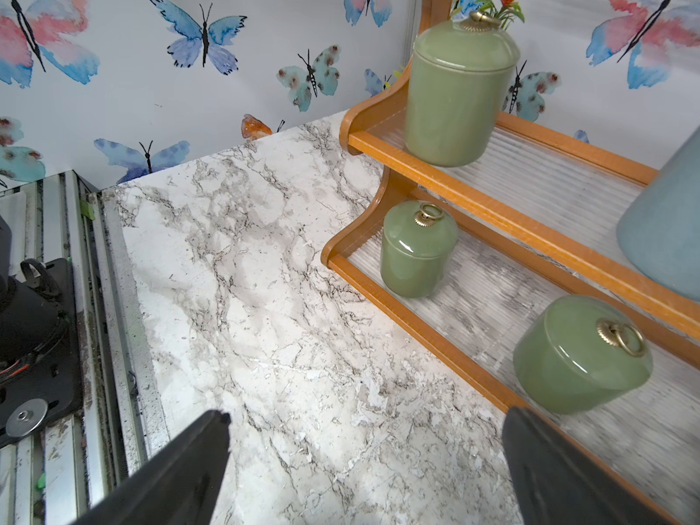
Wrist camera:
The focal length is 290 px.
Please tell me the depth of point (113,375) as seen from the camera. A rough figure will do.
12 inches
What's the as-the-crow-flies distance from point (113,375) to point (146,476)? A rough figure will do.
12 inches
Checking: how far is point (146,476) from my camera right now? A rough figure will do.
3 inches
20 inches: is point (476,357) farther than that from the camera? (yes/no)
no
For this image, is the camera closer to point (607,283) or not, when compared with point (120,163)? (yes/no)
yes
Please estimate how far point (631,485) lies from point (120,163). A rough figure will do.
30 inches
